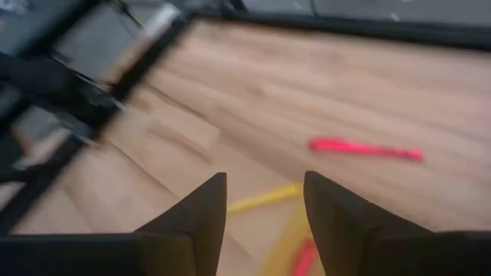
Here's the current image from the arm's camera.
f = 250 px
Query: How far are the pincers' tips from the yellow marker at 290,192?
Result: Approx. 9.1in
Query: Is the separation between the red marker at 321,144 and the tool tip below 4.3in? (yes/no)
Result: No
